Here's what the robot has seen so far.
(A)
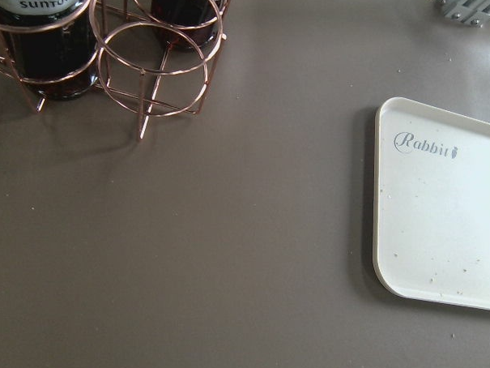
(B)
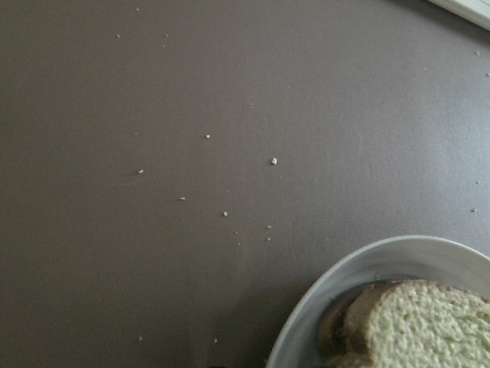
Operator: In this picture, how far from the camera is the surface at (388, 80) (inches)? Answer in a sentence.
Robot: Relative to the camera, the surface at (388, 80) sits at a depth of 10.5 inches.
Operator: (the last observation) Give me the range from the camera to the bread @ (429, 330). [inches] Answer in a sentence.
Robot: The bread @ (429, 330) sits 6.5 inches from the camera.
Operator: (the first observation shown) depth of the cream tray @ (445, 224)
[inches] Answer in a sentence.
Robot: Seen from the camera, the cream tray @ (445, 224) lies at a depth of 16.1 inches.
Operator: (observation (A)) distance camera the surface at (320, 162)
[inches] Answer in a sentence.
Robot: The surface at (320, 162) is at a depth of 15.3 inches.
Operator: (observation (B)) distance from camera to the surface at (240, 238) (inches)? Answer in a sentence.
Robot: Looking through the camera, the surface at (240, 238) is about 7.8 inches away.
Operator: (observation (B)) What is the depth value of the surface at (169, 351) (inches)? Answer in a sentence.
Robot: From where the picture was taken, the surface at (169, 351) is about 6.7 inches away.
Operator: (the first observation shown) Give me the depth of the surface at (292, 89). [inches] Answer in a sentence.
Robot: The distance between the lens and the surface at (292, 89) is 16.0 inches.
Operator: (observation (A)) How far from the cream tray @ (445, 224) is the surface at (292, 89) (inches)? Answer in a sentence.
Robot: The surface at (292, 89) and the cream tray @ (445, 224) sit about 8.8 inches from each other.
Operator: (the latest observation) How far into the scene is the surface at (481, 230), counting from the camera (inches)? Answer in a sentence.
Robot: The surface at (481, 230) lies at roughly 10.1 inches from the camera.
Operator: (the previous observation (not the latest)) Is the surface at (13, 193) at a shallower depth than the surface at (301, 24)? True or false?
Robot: true
